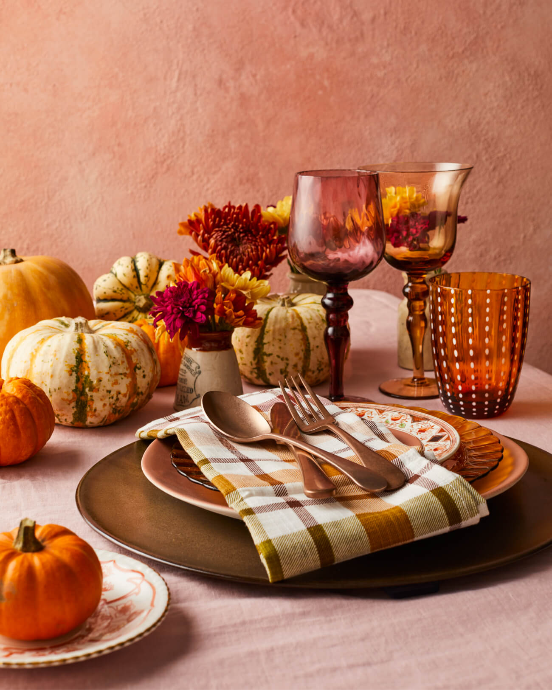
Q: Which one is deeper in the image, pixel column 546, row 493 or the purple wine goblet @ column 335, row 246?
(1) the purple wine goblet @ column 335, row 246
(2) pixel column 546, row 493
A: 1
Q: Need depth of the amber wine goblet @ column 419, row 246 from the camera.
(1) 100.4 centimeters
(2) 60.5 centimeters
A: 1
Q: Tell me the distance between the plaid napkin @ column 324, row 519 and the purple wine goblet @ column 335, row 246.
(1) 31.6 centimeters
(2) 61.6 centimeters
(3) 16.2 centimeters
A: 1
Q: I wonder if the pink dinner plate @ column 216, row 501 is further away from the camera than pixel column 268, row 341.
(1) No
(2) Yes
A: 1
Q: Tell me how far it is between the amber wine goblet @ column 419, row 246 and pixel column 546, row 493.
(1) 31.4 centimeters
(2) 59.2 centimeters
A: 1
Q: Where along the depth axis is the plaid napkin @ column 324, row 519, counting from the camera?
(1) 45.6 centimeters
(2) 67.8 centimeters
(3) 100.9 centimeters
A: 2
